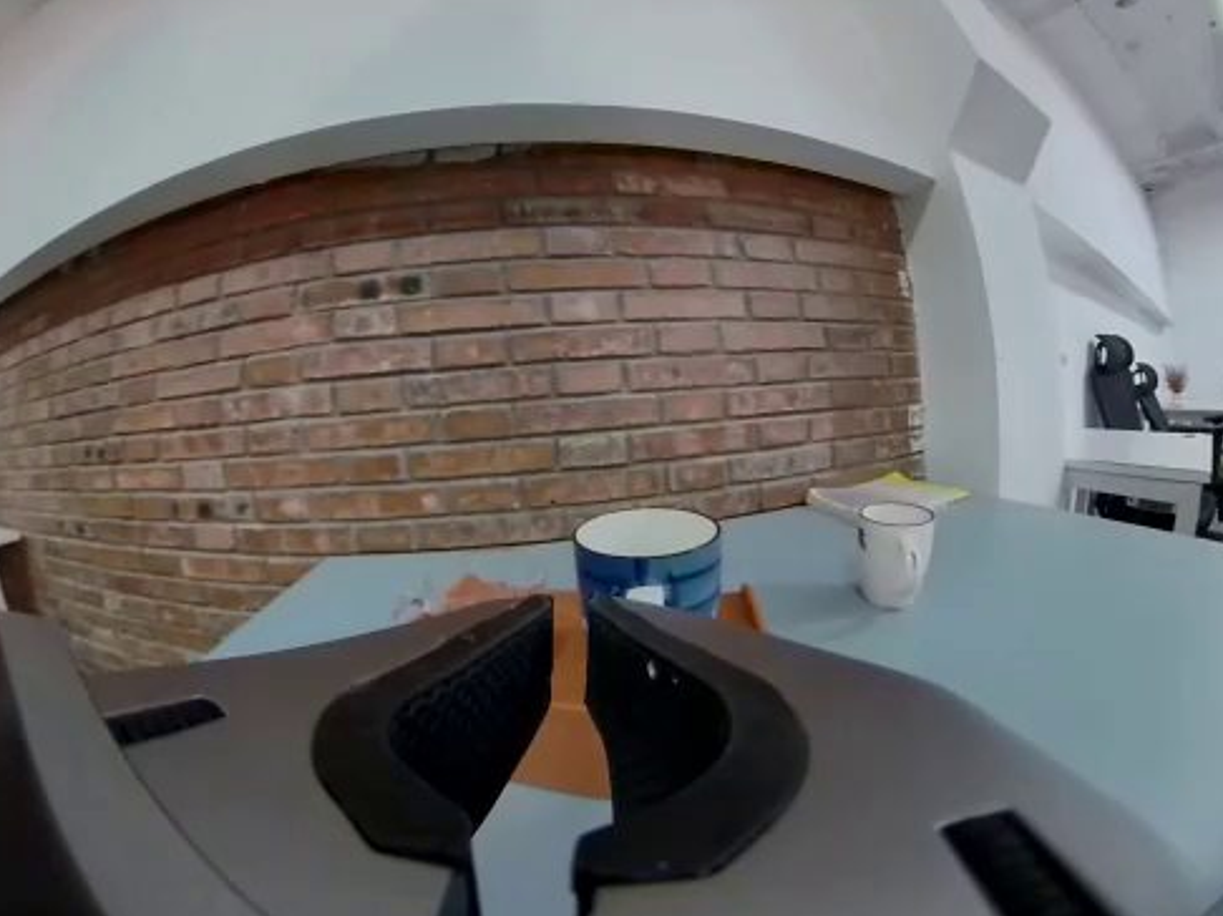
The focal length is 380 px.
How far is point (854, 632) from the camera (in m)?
0.279
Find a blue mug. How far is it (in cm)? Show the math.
Pixel: (647, 539)
Edge pixels: (577, 562), (718, 562)
Size in the image = 718 − 577 = 141 px
Physical size ≈ 6.7 cm
Depth = focal length × physical size / size in the image = 380 × 6.7 / 141 = 18.1 cm
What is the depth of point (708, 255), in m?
0.628
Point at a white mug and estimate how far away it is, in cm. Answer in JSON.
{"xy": [894, 537], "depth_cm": 28.4}
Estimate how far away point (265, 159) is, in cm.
45.2
